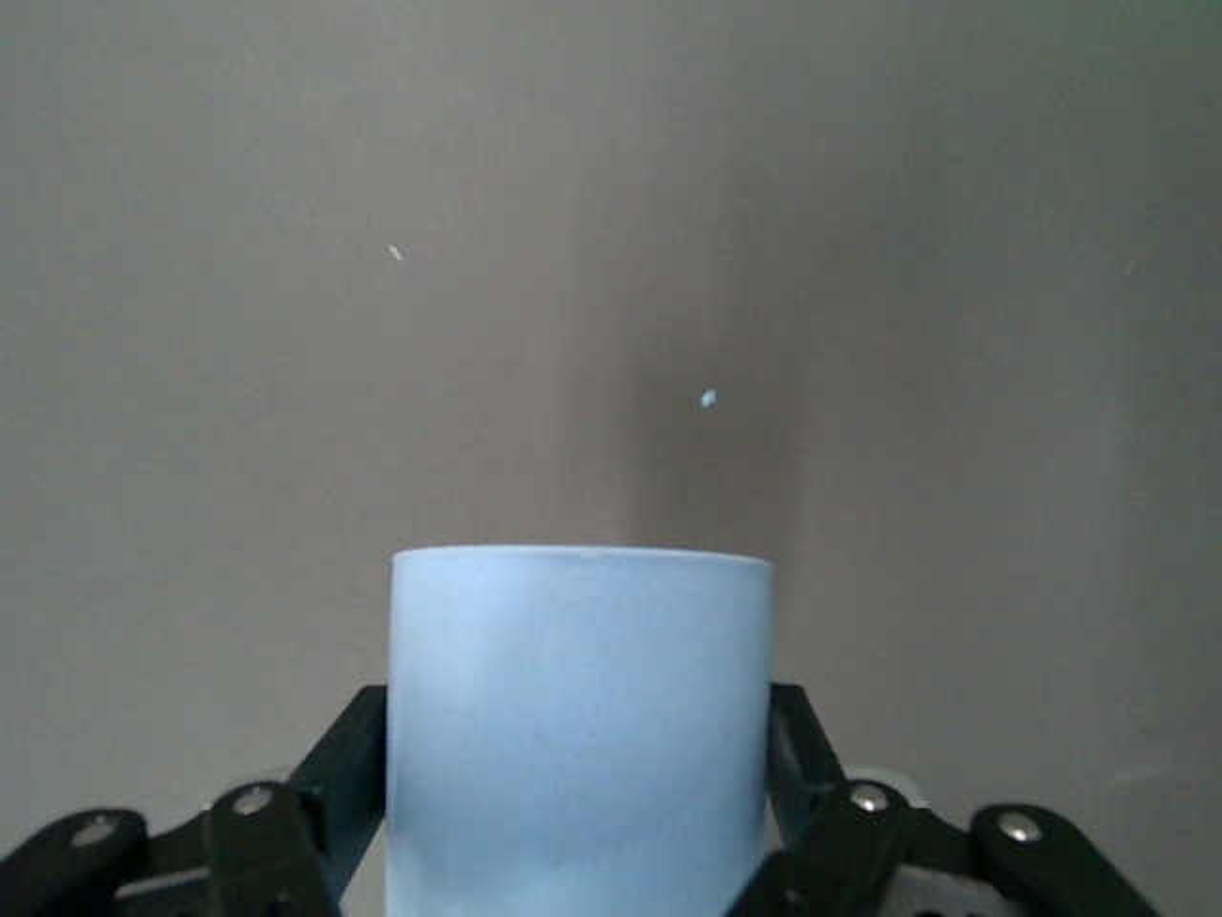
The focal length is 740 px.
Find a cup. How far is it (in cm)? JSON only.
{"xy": [579, 707], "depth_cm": 11.2}
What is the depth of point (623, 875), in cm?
11.2
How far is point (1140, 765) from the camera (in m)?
0.342
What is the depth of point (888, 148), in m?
0.350
